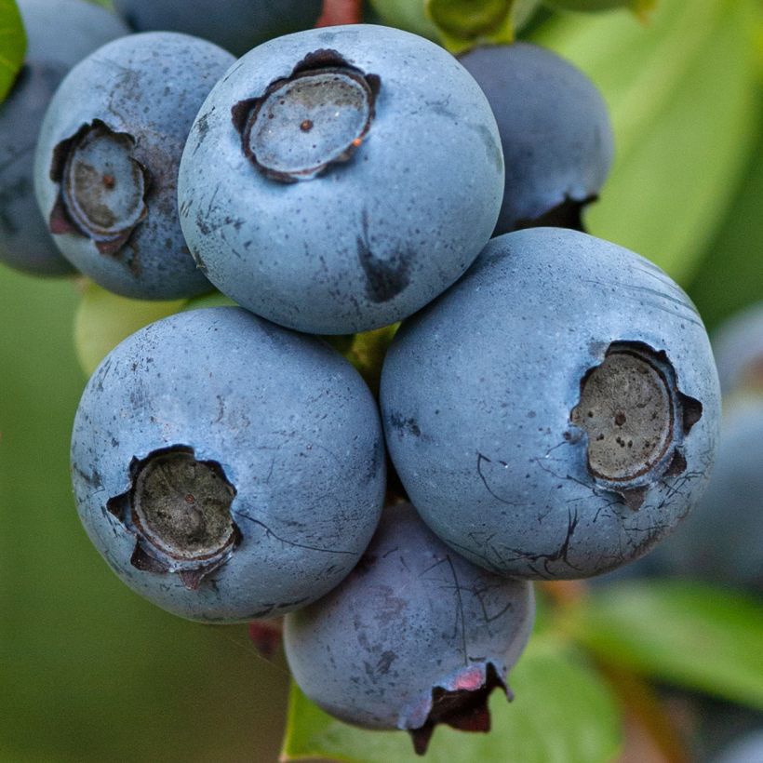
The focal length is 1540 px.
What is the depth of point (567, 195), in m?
0.084
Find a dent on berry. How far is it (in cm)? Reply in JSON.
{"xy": [635, 420], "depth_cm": 7.1}
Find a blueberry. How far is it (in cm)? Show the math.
Position in the image: (554, 407)
Edges: (501, 571), (607, 242)
Size in the image = sqrt((607 - 501)**2 + (571 - 242)**2) = 346 px
Real size ~ 1.6 cm
Distance from the camera = focal length * real size / size in the image = 1540 * 1.6 / 346 = 7.1 cm
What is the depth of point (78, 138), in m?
0.079
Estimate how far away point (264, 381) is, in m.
0.071
